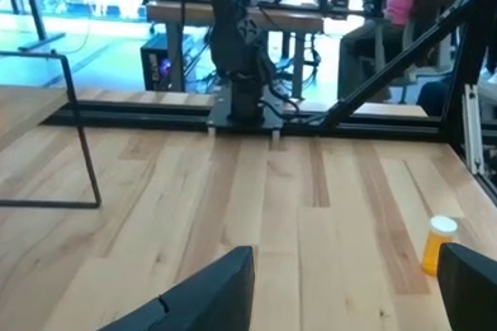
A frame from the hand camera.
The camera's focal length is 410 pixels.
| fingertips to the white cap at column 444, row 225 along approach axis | 28 cm |
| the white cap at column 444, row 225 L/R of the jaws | right |
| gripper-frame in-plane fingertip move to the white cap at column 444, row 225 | right by 13 cm, then down by 12 cm |
